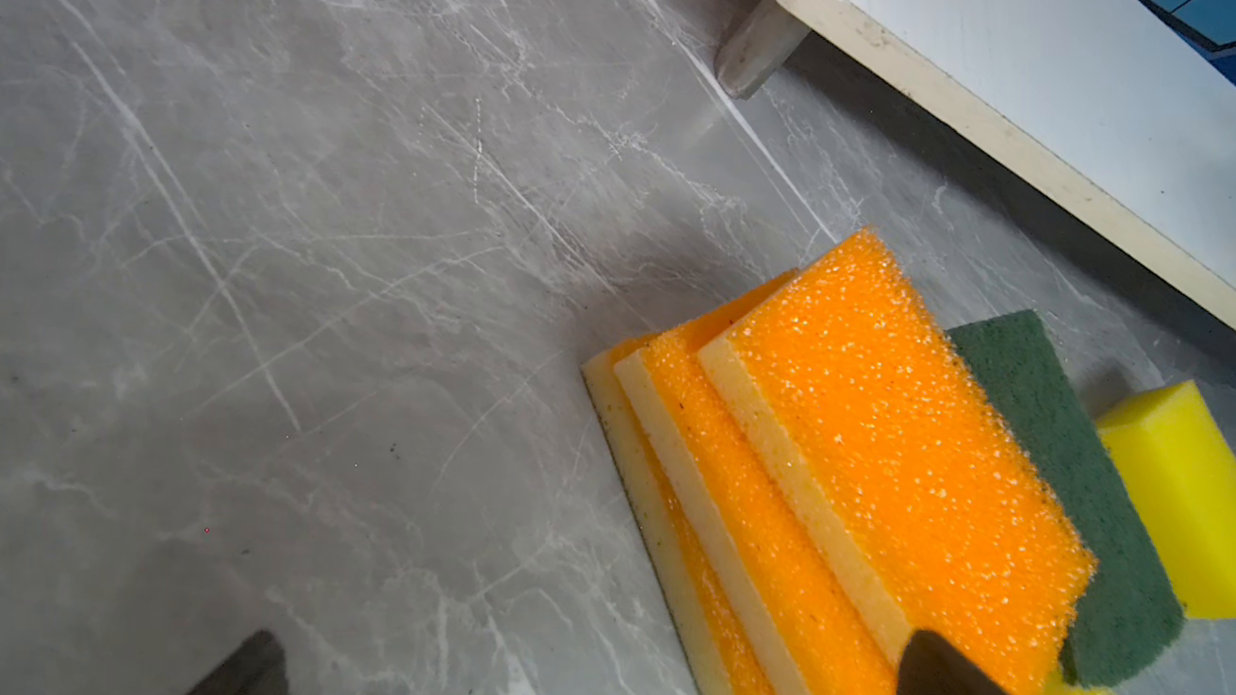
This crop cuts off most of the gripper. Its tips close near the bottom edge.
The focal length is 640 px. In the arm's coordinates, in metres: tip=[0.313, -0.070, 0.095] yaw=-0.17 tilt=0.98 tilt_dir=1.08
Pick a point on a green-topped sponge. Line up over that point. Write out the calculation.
Green-topped sponge: at (1130, 616)
Where the gripper would land: (447, 660)
Offset right in the picture ~ 0.208 m
Offset up in the picture ~ 0.009 m
Picture right, in the arm's axes = (cos(yaw), sin(yaw)) = (cos(-0.17), sin(-0.17)) = (0.986, -0.169)
Picture up, in the arm's axes = (-sin(yaw), cos(yaw)) = (0.169, 0.986)
Move = offset right * picture right + offset up * picture up = 0.208 * (0.986, -0.169) + 0.009 * (0.169, 0.986) = (0.207, -0.026) m
New position = tip + move = (0.313, -0.070) + (0.207, -0.026) = (0.520, -0.096) m
Length of the move = sqrt(0.207**2 + (-0.026)**2) = 0.209 m
Lined up before the move (within 0.02 m)? 0.209 >= 0.02, so no
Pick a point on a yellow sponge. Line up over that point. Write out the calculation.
Yellow sponge: at (1212, 529)
Where the gripper would land: (447, 660)
Offset right in the picture ~ 0.332 m
Offset up in the picture ~ 0.043 m
Picture right, in the arm's axes = (cos(yaw), sin(yaw)) = (cos(-0.17), sin(-0.17)) = (0.986, -0.169)
Picture up, in the arm's axes = (-sin(yaw), cos(yaw)) = (0.169, 0.986)
Move = offset right * picture right + offset up * picture up = 0.332 * (0.986, -0.169) + 0.043 * (0.169, 0.986) = (0.335, -0.014) m
New position = tip + move = (0.313, -0.070) + (0.335, -0.014) = (0.648, -0.084) m
Length of the move = sqrt(0.335**2 + (-0.014)**2) = 0.335 m
Lined up before the move (within 0.02 m)? 0.335 >= 0.02, so no
